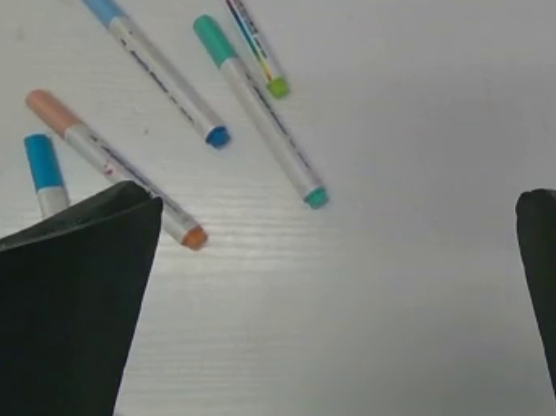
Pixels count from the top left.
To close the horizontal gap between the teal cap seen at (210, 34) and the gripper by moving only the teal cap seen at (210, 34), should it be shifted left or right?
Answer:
right
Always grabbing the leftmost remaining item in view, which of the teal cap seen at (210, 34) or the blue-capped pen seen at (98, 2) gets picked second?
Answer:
the teal cap
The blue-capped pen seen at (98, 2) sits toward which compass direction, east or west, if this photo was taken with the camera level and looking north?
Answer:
west
